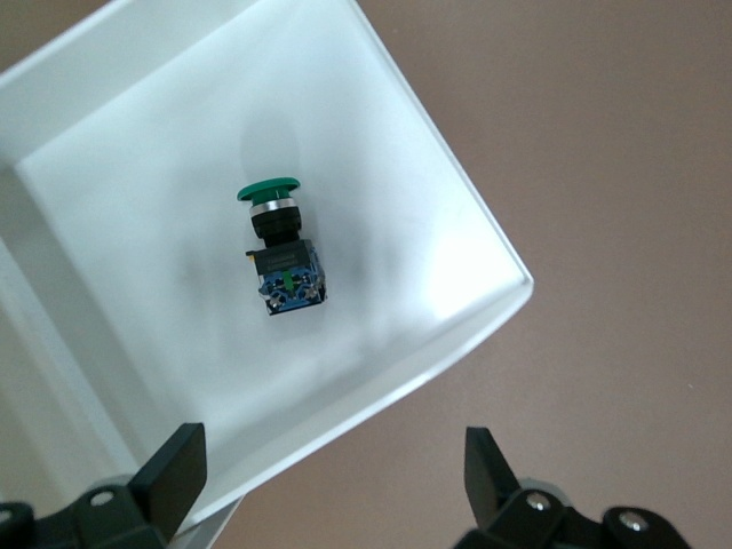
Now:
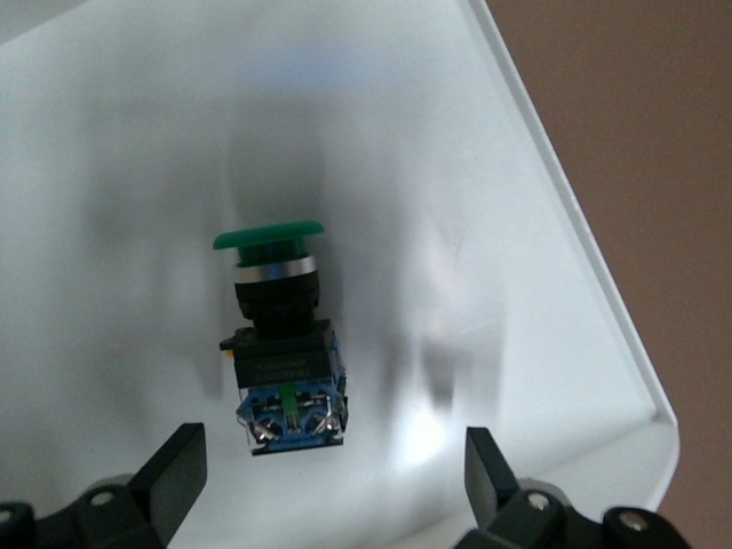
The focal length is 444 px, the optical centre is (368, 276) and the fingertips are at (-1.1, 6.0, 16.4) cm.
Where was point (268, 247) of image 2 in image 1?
[267, 192]
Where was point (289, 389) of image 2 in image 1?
[287, 273]
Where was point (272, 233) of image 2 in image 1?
[268, 183]
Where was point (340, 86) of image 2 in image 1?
[303, 102]
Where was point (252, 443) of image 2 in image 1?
[269, 309]
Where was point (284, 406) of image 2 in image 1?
[285, 284]
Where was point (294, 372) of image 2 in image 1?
[289, 262]
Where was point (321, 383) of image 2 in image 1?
[305, 268]
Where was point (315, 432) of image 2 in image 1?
[304, 298]
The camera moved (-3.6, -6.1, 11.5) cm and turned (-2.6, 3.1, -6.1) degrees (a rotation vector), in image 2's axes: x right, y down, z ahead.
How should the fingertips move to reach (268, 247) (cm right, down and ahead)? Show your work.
In image 1: (267, 192)
Lens distortion: small
Corrected for the turn = (267, 192) rotated by (2.6, -3.1, 6.1) degrees = (251, 158)
Parallax in y = 158 - 247 = -89 px
Pixels from centre = 158 - 276 = -118 px
Depth = (focal length * move down - pixels from centre * move ahead) / parallax = (444 * (-6.1) - (-118) * 11.5) / (-89) = (-2708.4 - (-1357)) / (-89) = -1351.4 / (-89) = 15.2 cm
Right of the camera = (x - centre x) * depth / focal length = (268 - 368) * 15.2 / 444 = -3.4 cm
Down from the camera = (y - centre y) * depth / focal length = (247 - 276) * 15.2 / 444 = -1.0 cm
From the fingertips = (right, down, depth) - fingertips = (-3.4, -1.0, 15.2) - (-1.1, 6.0, 16.4) = (-2.3, -7.0, -1.2) cm
If I closed now, would that point be between the fingertips? no
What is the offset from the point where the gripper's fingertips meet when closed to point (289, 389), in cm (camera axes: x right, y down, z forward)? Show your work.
In image 1: (287, 273)
Lens distortion: small
Corrected for the turn = (287, 273) rotated by (2.6, -3.1, 6.1) degrees = (264, 243)
Parallax in y = 243 - 389 = -146 px
Pixels from centre = 243 - 276 = -33 px
Depth = (focal length * move down - pixels from centre * move ahead) / parallax = (444 * (-6.1) - (-33) * 11.5) / (-146) = (-2708.4 - (-379.5)) / (-146) = -2328.9 / (-146) = 16.0 cm
Right of the camera = (x - centre x) * depth / focal length = (289 - 368) * 16.0 / 444 = -2.8 cm
Down from the camera = (y - centre y) * depth / focal length = (389 - 276) * 16.0 / 444 = 4.1 cm
From the fingertips = (right, down, depth) - fingertips = (-2.8, 4.1, 16.0) - (-1.1, 6.0, 16.4) = (-1.7, -1.9, -0.4) cm
If I closed now, would that point be between the fingertips? no
